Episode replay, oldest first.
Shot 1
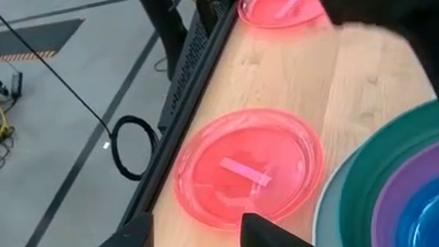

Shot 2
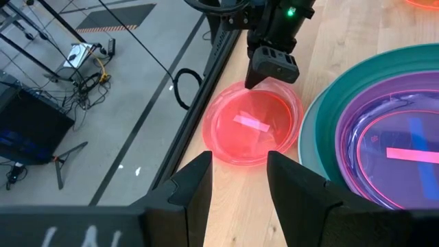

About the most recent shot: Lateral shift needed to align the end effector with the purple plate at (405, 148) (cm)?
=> Right: 18.9 centimetres.
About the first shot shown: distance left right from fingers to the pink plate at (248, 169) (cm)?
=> Right: 7.3 centimetres.
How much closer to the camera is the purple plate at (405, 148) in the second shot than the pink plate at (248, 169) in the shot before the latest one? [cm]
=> 14.3 centimetres.
